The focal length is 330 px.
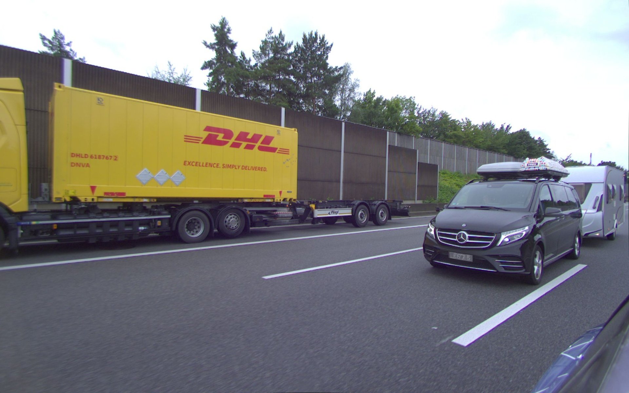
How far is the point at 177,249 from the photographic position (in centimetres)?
887

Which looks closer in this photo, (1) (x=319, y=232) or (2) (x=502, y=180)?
(2) (x=502, y=180)

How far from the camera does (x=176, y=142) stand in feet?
31.4

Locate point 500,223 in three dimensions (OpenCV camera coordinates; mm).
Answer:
(3328, 510, 5689)

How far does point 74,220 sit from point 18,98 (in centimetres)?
291

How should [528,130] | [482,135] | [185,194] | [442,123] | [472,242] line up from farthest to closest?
[528,130] → [482,135] → [442,123] → [185,194] → [472,242]

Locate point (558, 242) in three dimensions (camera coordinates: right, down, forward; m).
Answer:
(4.82, 0.93, 6.32)

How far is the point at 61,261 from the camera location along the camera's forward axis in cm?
710

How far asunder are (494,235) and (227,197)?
8.49 meters

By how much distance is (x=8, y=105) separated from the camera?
726cm

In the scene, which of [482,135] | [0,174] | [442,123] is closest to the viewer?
[0,174]

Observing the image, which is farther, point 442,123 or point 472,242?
point 442,123

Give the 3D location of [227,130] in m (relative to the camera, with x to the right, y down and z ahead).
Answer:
(-2.70, -1.95, 10.63)

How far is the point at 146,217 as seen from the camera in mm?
9072

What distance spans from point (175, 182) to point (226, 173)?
5.43 ft

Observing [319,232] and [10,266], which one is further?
[319,232]

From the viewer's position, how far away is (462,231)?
592 cm

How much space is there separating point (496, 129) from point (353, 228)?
2539 inches

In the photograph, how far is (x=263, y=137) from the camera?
1157cm

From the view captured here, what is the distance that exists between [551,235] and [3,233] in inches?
448

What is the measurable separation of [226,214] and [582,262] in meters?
9.65

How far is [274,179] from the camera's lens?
39.2 feet

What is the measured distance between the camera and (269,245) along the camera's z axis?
30.9 feet
